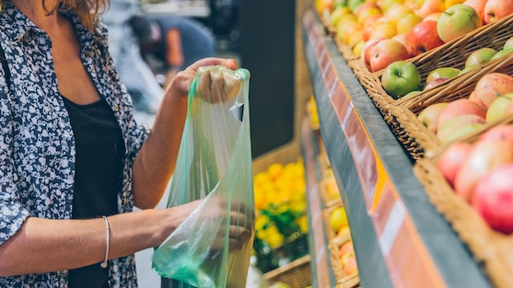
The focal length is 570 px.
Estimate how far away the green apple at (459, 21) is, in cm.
144.6
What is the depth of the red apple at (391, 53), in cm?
150.0
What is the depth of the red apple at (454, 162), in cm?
72.5
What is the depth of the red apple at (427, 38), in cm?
152.6
